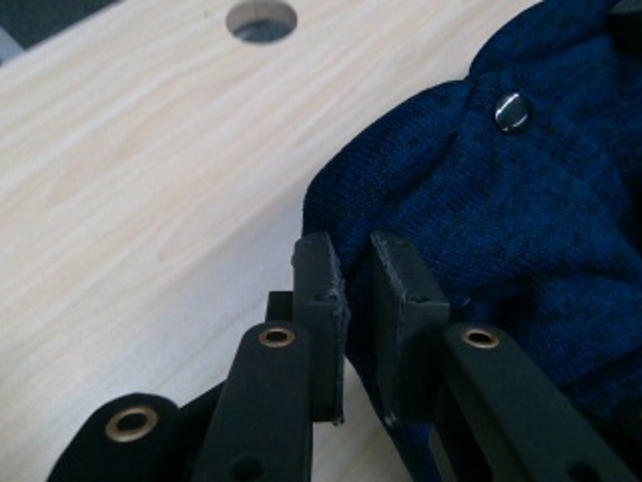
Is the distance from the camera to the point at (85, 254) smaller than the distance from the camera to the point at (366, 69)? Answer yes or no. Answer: yes
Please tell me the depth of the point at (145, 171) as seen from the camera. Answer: 24.3 cm
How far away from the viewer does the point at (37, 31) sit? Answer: 125.5 cm
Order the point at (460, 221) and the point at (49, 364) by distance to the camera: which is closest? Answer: the point at (460, 221)
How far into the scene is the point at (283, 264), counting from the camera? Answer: 22.1 cm
